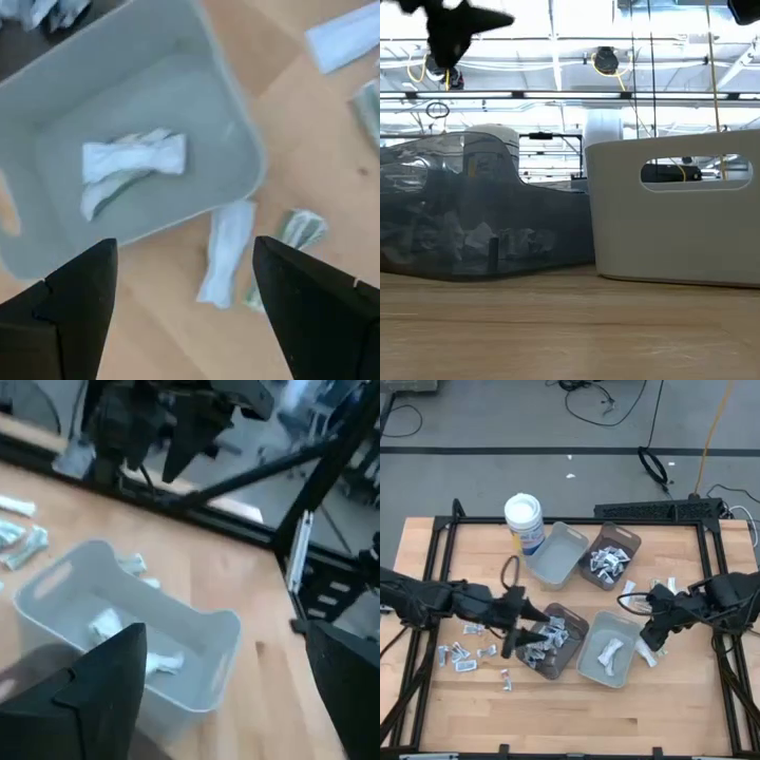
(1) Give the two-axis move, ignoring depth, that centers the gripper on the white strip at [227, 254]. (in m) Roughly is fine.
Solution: right by 0.05 m, down by 0.08 m
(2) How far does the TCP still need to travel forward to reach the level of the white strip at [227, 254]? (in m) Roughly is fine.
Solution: approximately 0.14 m
